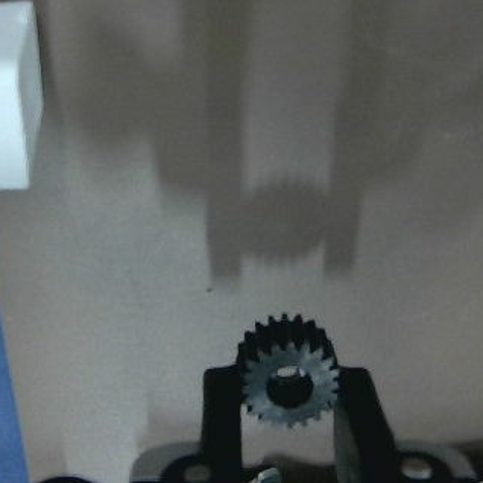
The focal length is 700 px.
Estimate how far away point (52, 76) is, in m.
0.140
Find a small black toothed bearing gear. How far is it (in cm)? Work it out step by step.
Pixel: (286, 357)
Endpoints: (280, 320), (298, 423)
Apparent size = √((298 - 280)² + (423 - 320)²) = 105 px
Physical size ≈ 2.3 cm
Depth = focal length × physical size / apparent size = 700 × 2.3 / 105 = 15.3 cm
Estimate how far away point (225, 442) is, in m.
0.125
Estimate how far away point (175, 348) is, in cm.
18.3
